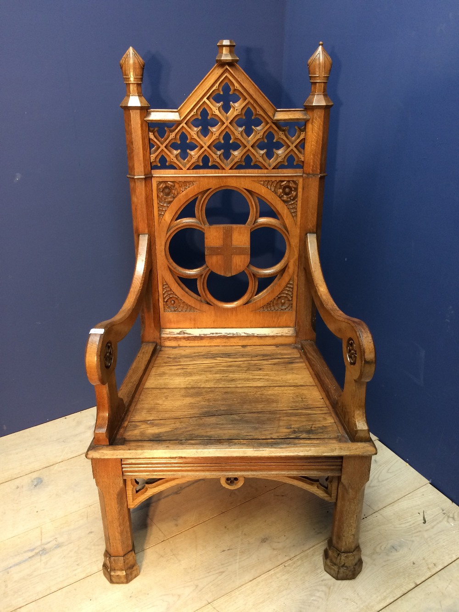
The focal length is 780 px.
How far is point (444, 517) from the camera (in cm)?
222.0
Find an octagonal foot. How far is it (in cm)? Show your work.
Pixel: (120, 568)
Endpoints: (102, 569), (138, 567)
Size in pixels = sqrt((138 - 102)**2 + (569 - 567)**2) = 36 px
Actual size ~ 9.4 cm
Depth = focal length * actual size / size in pixels = 780 * 9.4 / 36 = 203.7 cm
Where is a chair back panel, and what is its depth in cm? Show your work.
Pixel: (216, 165)
Endpoints: (219, 42), (234, 327)
Size in pixels = sqrt((234 - 219)**2 + (327 - 42)**2) = 285 px
Actual size ~ 81.7 cm
Depth = focal length * actual size / size in pixels = 780 * 81.7 / 285 = 223.6 cm
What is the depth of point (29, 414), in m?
2.60
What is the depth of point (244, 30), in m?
2.50
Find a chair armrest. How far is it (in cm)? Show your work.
Pixel: (109, 347)
Endpoints: (95, 441), (142, 233)
Size in pixels = sqrt((142 - 95)**2 + (441 - 233)**2) = 213 px
Actual size ~ 51.8 cm
Depth = focal length * actual size / size in pixels = 780 * 51.8 / 213 = 189.7 cm
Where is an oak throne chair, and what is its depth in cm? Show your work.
Pixel: (214, 341)
Endpoints: (225, 40), (232, 485)
Size in pixels = sqrt((232 - 225)**2 + (485 - 40)**2) = 445 px
Actual size ~ 123.1 cm
Depth = focal length * actual size / size in pixels = 780 * 123.1 / 445 = 215.8 cm
